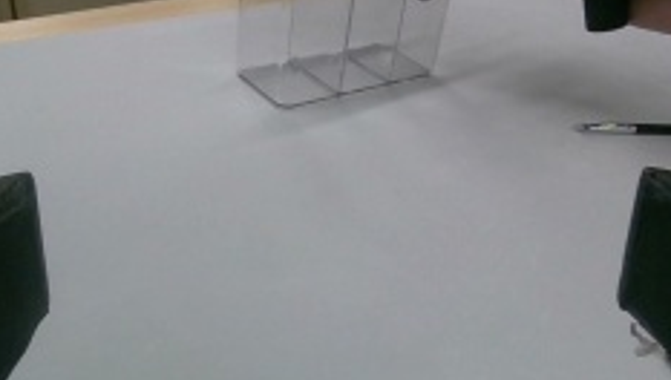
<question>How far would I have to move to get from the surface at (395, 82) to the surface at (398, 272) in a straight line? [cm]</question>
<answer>18.3 centimeters</answer>
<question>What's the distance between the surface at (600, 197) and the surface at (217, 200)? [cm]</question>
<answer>19.3 centimeters</answer>
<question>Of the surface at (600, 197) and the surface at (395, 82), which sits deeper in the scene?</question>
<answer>the surface at (395, 82)</answer>
